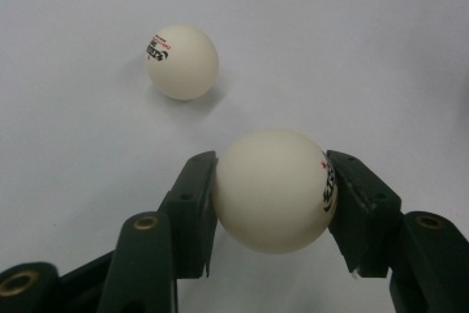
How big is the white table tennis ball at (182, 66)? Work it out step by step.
Actual size ≈ 3.8 cm
Edge pixels: (182, 25), (182, 99)
Apparent size = 99 − 25 = 74 px
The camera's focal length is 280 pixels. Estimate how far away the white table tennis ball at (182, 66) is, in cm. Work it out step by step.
Distance from the camera = focal length × actual size / apparent size = 280 × 3.8 / 74 = 14.4 cm
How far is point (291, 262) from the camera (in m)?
0.139
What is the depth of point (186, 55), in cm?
14.1
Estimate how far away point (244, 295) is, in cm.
12.8
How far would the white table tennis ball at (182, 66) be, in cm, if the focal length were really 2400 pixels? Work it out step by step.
Distance from the camera = focal length × actual size / apparent size = 2400 × 3.8 / 74 = 123.2 cm
